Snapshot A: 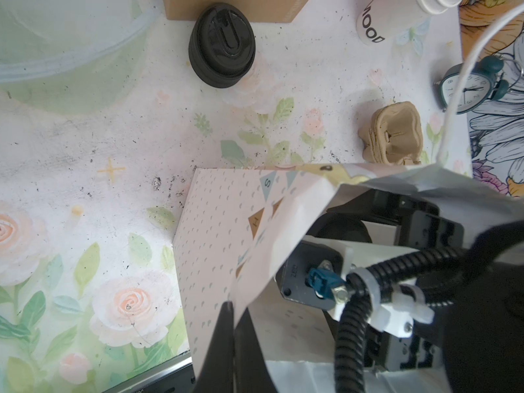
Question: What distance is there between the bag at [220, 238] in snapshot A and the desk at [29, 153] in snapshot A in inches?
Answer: Around 10.7 in

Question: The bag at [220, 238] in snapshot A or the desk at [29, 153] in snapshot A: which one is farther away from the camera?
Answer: The desk

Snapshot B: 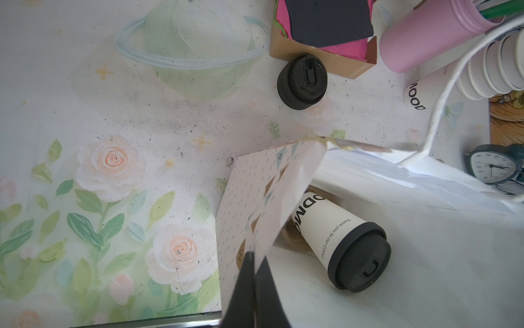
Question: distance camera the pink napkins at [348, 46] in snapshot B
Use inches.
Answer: Around 14.6 in

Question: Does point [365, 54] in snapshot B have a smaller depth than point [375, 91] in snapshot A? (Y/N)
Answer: Y

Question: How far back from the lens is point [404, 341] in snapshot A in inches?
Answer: Around 6.5 in

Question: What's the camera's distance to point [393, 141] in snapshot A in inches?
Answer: Around 17.7 in

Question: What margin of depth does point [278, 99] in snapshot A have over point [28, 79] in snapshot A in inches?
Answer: Around 5.8 in

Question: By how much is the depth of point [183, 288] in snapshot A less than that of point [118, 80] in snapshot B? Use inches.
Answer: 5.2 in

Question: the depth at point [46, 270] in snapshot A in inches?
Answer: Around 9.5 in

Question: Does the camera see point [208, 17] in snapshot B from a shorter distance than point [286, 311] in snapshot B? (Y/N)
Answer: N

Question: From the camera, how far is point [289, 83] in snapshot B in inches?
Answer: Around 13.3 in

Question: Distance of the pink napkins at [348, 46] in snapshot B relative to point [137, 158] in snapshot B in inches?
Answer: Around 17.3 in

